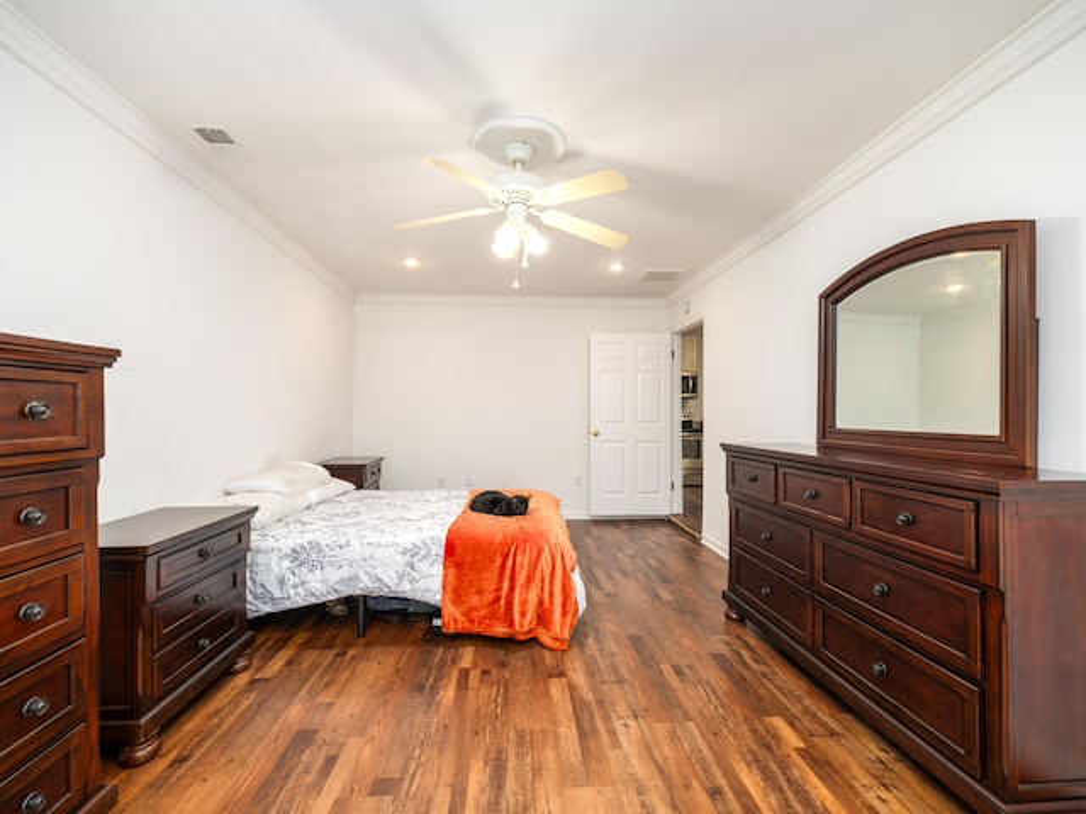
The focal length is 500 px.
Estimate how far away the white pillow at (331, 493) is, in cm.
361.7
